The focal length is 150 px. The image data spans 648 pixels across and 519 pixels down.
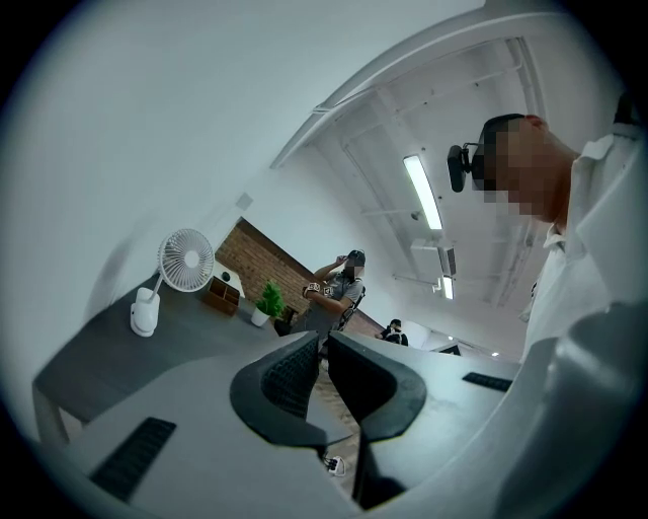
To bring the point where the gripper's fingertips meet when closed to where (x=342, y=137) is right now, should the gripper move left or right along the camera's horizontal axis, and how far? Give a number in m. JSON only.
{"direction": "right", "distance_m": 0.229}

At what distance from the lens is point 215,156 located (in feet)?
1.33

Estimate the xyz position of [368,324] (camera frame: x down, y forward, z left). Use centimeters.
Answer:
(183.1, 413.5, -111.6)

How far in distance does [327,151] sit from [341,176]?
1.906ft

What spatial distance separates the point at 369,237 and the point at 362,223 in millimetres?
387

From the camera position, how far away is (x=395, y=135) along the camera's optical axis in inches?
72.13

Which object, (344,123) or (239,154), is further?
(344,123)

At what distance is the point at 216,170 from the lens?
51.3 centimetres

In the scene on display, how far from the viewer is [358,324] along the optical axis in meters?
3.94

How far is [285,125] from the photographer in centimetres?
76.6

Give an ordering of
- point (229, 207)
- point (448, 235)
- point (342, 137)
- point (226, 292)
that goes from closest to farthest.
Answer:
point (226, 292) < point (229, 207) < point (342, 137) < point (448, 235)

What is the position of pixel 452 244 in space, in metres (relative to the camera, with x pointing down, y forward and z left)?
(-0.284, 2.359, -2.228)

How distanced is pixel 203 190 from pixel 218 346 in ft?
2.24

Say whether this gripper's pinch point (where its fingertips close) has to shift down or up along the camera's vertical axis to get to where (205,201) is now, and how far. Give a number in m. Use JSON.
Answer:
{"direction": "up", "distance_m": 0.376}

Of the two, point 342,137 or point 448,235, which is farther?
point 448,235

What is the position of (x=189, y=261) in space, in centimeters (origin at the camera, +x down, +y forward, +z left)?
(0.1, 33.1, 37.0)

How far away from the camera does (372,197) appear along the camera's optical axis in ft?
9.72

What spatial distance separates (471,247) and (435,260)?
99.4cm

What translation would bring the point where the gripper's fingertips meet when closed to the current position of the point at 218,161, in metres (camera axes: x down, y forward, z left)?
(-0.432, 0.349, 0.431)

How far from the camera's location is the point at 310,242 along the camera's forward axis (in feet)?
9.41

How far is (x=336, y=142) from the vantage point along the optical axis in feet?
7.67

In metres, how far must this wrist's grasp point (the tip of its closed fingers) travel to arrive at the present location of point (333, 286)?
1.53

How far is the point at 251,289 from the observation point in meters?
2.48

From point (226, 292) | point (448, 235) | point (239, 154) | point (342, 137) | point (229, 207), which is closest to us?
point (239, 154)

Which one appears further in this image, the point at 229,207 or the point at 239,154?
the point at 229,207

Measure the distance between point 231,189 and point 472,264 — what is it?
464.0cm

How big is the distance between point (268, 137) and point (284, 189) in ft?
5.95
